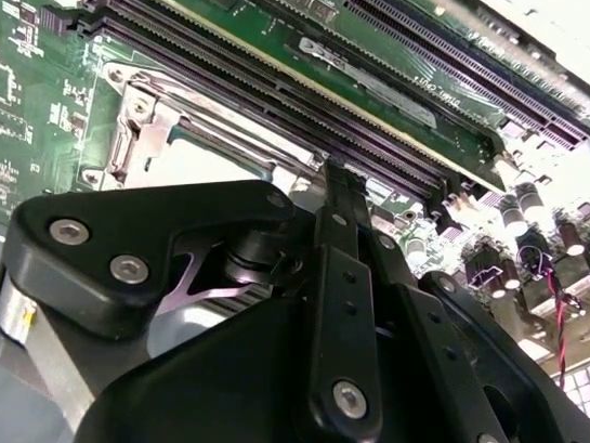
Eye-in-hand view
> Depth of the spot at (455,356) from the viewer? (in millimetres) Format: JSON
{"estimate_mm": 81}
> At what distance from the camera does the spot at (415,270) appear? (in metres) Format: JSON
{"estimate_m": 0.200}
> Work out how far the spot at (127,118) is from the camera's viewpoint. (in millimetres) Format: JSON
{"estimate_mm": 161}
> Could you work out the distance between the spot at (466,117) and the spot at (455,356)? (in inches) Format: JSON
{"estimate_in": 3.7}
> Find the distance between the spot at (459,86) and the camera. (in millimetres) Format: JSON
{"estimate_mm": 139}
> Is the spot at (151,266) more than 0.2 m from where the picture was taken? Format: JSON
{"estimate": false}
